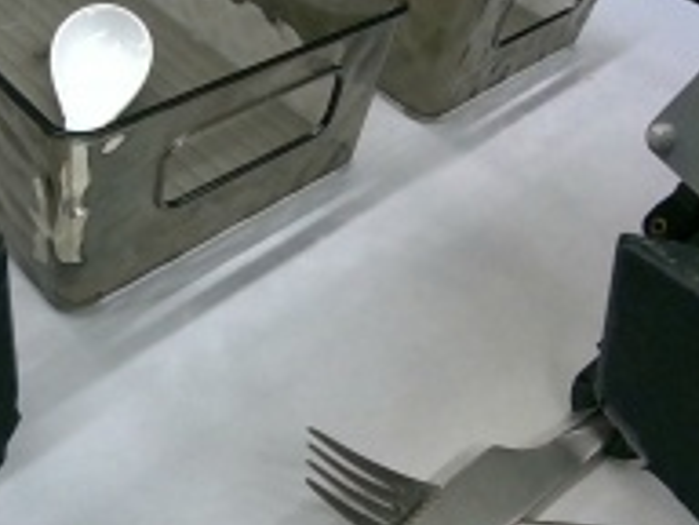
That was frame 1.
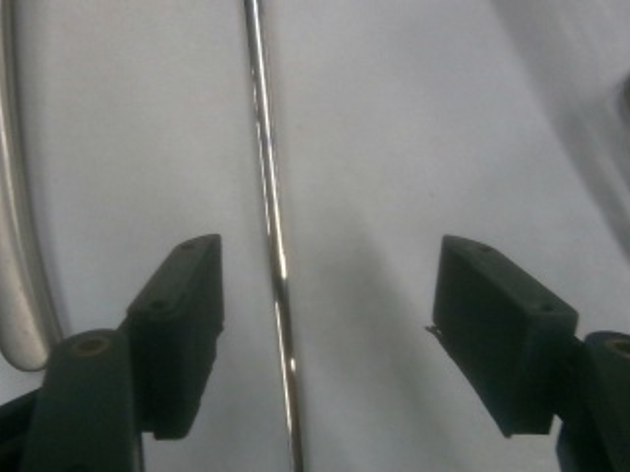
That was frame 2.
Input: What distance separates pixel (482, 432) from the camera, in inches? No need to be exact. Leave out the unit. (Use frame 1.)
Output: 10
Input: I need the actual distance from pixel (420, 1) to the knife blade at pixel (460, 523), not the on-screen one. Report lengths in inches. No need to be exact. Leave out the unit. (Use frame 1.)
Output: 9
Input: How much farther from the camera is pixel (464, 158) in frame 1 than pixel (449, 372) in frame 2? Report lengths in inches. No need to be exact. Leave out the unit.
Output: 9
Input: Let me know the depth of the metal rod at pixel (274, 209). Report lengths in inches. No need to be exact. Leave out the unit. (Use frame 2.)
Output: 5
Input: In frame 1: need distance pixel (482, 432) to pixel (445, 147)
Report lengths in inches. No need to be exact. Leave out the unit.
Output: 6
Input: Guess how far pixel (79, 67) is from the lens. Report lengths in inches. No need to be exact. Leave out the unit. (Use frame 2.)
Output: 5
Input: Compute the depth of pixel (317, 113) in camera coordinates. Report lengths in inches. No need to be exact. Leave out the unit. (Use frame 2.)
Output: 5
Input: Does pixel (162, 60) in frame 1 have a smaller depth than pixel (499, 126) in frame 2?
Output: no
